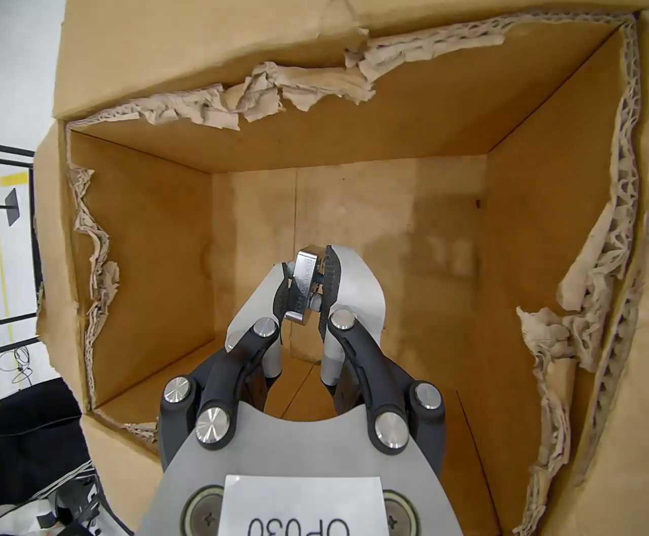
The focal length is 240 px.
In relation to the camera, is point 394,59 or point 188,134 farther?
point 188,134

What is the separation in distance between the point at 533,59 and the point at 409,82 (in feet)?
0.16

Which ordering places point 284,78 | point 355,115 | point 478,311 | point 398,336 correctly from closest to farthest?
point 284,78 → point 355,115 → point 478,311 → point 398,336

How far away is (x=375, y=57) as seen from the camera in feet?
0.30

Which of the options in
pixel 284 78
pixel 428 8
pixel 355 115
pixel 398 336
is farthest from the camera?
pixel 398 336

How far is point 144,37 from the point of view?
0.388ft

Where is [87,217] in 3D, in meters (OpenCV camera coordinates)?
(-0.169, -0.031, 0.176)

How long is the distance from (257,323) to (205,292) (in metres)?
0.24

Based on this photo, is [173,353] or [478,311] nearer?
[478,311]

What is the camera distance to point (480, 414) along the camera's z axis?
16.0cm

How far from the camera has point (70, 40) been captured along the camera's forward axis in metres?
0.14

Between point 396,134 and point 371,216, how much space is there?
88 mm

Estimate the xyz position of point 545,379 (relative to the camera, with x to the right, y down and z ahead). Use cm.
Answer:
(9.7, 5.0, 8.9)

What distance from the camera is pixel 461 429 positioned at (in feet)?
0.58

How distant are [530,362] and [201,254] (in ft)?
1.02

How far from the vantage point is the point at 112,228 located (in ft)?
0.64

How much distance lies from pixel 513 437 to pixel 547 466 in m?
0.03

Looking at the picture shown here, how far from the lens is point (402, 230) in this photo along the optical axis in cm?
23.4

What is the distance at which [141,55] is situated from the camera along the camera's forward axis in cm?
12.0

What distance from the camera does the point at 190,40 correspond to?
108mm

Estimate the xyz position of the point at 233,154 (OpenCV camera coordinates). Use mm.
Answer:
(-69, -92, 213)

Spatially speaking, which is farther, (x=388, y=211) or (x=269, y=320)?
(x=388, y=211)

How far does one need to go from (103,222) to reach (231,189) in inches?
5.28
